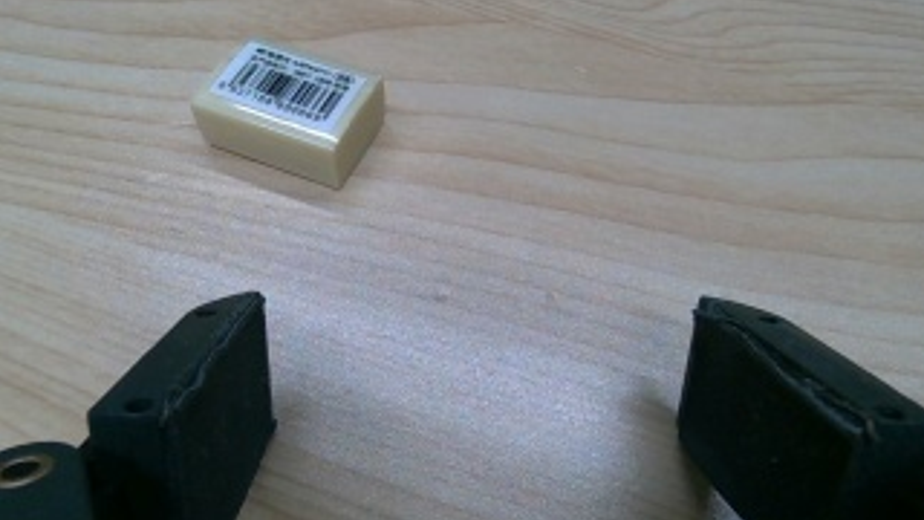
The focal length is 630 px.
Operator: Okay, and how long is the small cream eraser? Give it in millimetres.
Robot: 34 millimetres.
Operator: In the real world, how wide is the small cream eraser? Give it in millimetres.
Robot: 23 millimetres.
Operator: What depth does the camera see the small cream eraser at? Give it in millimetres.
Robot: 121 millimetres.
